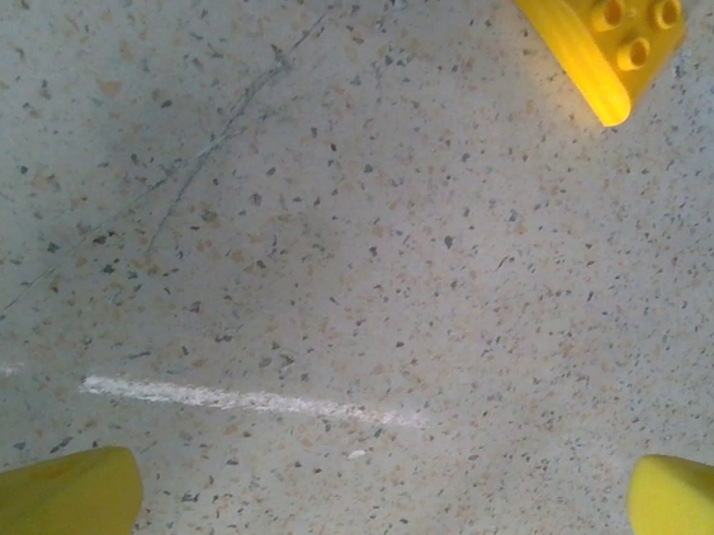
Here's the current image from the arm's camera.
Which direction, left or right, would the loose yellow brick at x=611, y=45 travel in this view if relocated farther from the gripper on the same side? right
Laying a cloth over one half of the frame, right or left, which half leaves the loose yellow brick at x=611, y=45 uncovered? left
